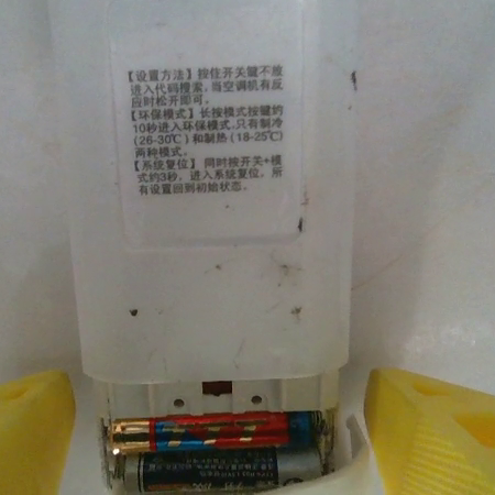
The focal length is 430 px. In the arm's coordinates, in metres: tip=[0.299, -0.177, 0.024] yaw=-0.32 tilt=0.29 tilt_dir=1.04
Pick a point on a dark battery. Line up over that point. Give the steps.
Dark battery: at (222, 471)
Spot straight below the gripper: (219, 391)
Gap right in the picture ≈ 0.000 m
Gap up in the picture ≈ -0.012 m
Picture right, in the arm's axes = (cos(yaw), sin(yaw)) = (cos(-0.32), sin(-0.32)) = (0.949, -0.315)
Picture up, in the arm's axes = (-sin(yaw), cos(yaw)) = (0.315, 0.949)
Move = gap right × picture right + gap up × picture up = 0.000 × (0.949, -0.315) + (-0.012) × (0.315, 0.949) = (-0.004, -0.011) m
Goal = tip + move = (0.299, -0.177) + (-0.004, -0.011) = (0.295, -0.188) m
Length of the move = √((-0.004)² + (-0.011)²) = 0.012 m
Already lined up (within 0.02 m)? 0.012 < 0.02, so yes
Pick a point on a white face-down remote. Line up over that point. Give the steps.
White face-down remote: at (211, 187)
Spot straight below the gripper: (219, 391)
Gap right in the picture ≈ -0.001 m
Gap up in the picture ≈ 0.045 m
Picture right, in the arm's axes = (cos(yaw), sin(yaw)) = (cos(-0.32), sin(-0.32)) = (0.949, -0.315)
Picture up, in the arm's axes = (-sin(yaw), cos(yaw)) = (0.315, 0.949)
Move = gap right × picture right + gap up × picture up = -0.001 × (0.949, -0.315) + 0.045 × (0.315, 0.949) = (0.013, 0.043) m
Goal = tip + move = (0.299, -0.177) + (0.013, 0.043) = (0.312, -0.134) m
Length of the move = √(0.013² + 0.043²) = 0.045 m
Already lined up (within 0.02 m)? 0.045 ≥ 0.02, so no
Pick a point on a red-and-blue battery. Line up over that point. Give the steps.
Red-and-blue battery: at (211, 431)
Spot straight below the gripper: (219, 391)
Gap right in the picture ≈ -0.002 m
Gap up in the picture ≈ -0.004 m
Picture right, in the arm's axes = (cos(yaw), sin(yaw)) = (cos(-0.32), sin(-0.32)) = (0.949, -0.315)
Picture up, in the arm's axes = (-sin(yaw), cos(yaw)) = (0.315, 0.949)
Move = gap right × picture right + gap up × picture up = -0.002 × (0.949, -0.315) + (-0.004) × (0.315, 0.949) = (-0.003, -0.003) m
Goal = tip + move = (0.299, -0.177) + (-0.003, -0.003) = (0.296, -0.180) m
Length of the move = √((-0.003)² + (-0.003)²) = 0.004 m
Already lined up (within 0.02 m)? 0.004 < 0.02, so yes
